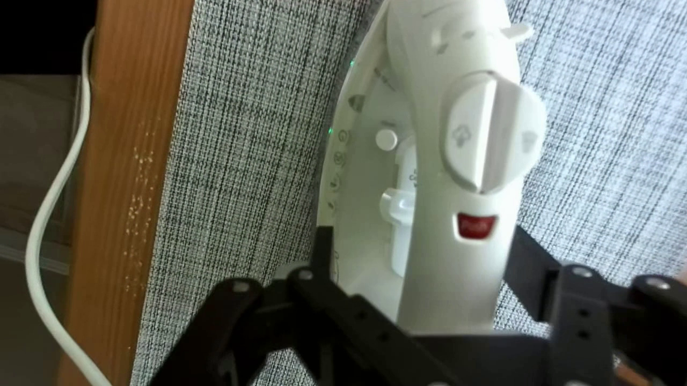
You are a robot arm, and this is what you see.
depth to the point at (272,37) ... 22.4 centimeters
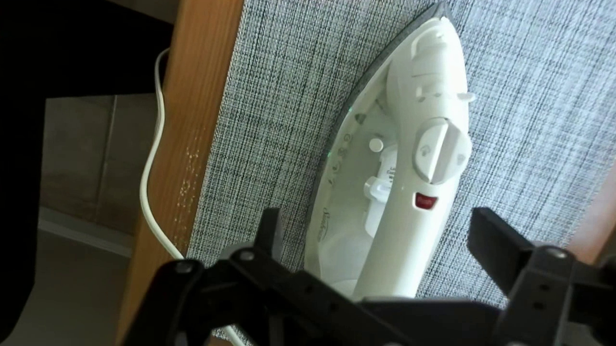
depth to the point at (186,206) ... 33.6 centimeters
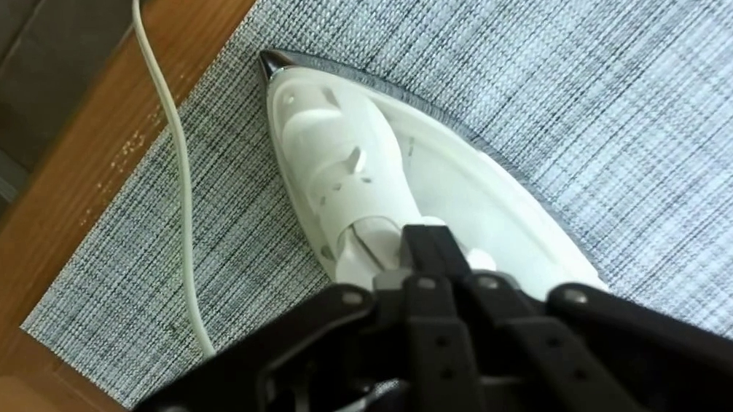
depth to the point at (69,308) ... 33.5 centimeters
